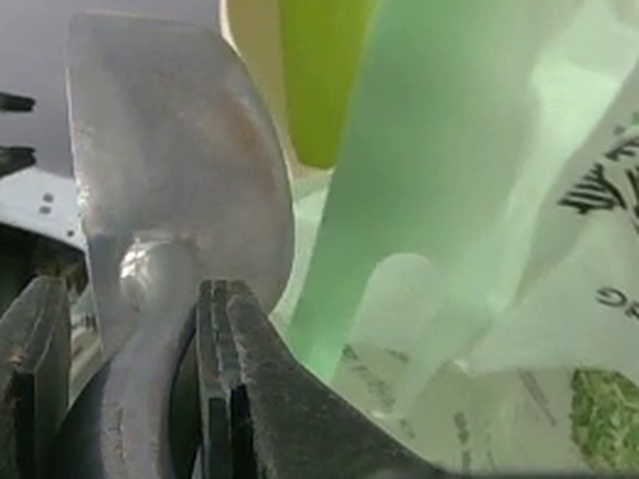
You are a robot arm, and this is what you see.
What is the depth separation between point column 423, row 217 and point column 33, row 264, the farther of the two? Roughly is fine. about 2821 millimetres
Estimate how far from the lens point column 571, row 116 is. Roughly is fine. about 286 millimetres
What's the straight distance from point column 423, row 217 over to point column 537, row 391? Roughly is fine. about 186 millimetres
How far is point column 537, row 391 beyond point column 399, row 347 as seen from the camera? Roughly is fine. about 155 millimetres
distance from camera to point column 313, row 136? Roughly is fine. about 703 millimetres
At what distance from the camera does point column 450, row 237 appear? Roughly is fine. about 288 millimetres
